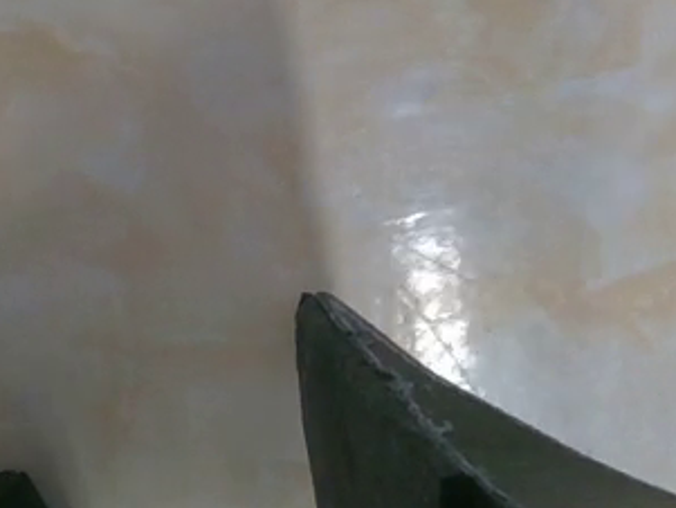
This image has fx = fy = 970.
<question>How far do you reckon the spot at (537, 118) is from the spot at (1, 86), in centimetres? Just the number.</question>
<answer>8.3</answer>
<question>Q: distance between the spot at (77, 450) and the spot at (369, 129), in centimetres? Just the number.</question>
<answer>6.9</answer>
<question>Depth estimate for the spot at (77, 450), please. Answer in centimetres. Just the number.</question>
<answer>15.4</answer>
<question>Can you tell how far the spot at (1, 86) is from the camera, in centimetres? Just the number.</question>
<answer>14.3</answer>
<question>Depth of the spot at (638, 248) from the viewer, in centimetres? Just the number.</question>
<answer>16.2</answer>
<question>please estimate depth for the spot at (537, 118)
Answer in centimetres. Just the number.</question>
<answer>15.7</answer>
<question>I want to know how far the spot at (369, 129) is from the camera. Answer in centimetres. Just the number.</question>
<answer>15.3</answer>
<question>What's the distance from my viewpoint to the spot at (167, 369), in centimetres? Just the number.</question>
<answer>15.4</answer>
